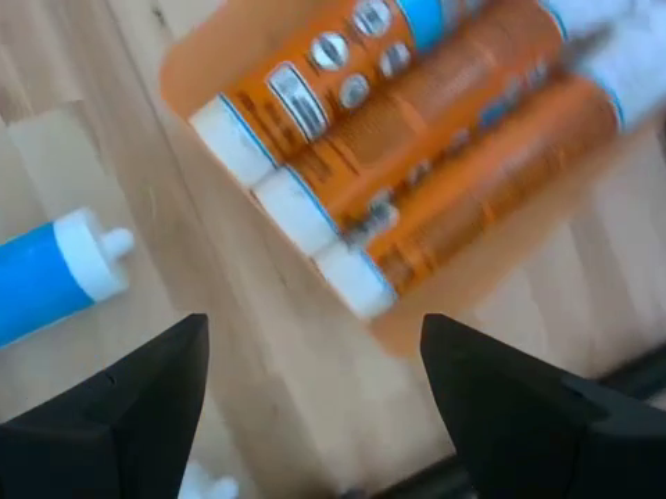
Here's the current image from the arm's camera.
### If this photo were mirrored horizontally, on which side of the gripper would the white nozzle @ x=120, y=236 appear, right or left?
Right.

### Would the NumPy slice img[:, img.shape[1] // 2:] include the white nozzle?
No.

